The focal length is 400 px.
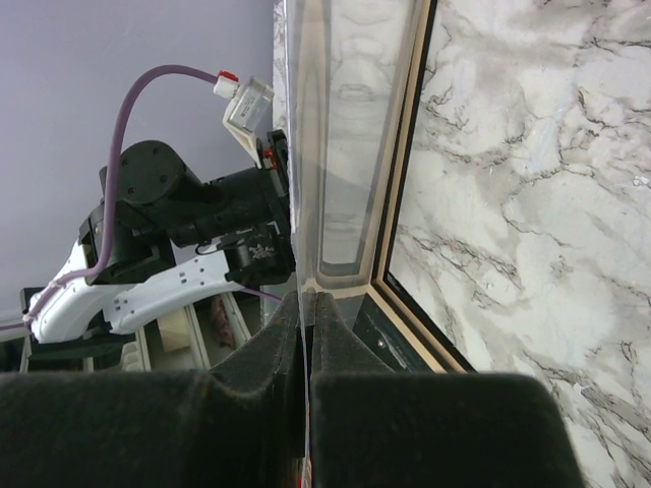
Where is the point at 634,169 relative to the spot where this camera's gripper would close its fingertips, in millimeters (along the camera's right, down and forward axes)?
(173, -62, 66)

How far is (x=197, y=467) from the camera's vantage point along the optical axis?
32 mm

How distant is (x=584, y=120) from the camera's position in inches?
9.16

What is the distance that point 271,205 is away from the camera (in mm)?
392

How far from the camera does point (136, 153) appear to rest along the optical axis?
0.33 m

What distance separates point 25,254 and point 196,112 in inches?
15.71

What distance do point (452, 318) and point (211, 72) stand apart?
56.7 centimetres

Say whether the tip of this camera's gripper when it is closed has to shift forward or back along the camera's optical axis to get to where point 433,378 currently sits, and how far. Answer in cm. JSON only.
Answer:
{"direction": "back", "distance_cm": 11.6}

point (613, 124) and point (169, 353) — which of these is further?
point (169, 353)

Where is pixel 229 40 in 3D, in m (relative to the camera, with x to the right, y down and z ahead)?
(-0.164, -0.343, 0.659)

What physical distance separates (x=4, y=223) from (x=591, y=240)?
32.38 inches

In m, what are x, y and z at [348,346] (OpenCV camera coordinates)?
(0.005, 0.022, 0.090)

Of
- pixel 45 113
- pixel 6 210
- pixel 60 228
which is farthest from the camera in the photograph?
pixel 60 228

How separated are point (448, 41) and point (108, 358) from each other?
2908 millimetres

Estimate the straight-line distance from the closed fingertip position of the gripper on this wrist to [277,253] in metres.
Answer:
0.40

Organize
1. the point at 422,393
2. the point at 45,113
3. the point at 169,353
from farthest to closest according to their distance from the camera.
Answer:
the point at 169,353 → the point at 45,113 → the point at 422,393

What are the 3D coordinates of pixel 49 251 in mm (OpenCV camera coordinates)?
(-511, 10, 724)

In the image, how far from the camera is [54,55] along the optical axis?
56.8 cm

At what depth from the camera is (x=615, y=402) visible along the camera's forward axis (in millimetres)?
252

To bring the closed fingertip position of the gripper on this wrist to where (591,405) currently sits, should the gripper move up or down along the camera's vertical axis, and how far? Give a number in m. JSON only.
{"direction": "down", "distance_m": 0.088}

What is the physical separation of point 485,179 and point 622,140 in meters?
0.10

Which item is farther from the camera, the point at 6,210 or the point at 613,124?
the point at 6,210

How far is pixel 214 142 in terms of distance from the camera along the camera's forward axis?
754 millimetres

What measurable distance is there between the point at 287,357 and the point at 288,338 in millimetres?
11

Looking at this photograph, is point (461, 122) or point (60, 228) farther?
point (60, 228)

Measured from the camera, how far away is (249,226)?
0.41m

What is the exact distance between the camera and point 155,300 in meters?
0.55
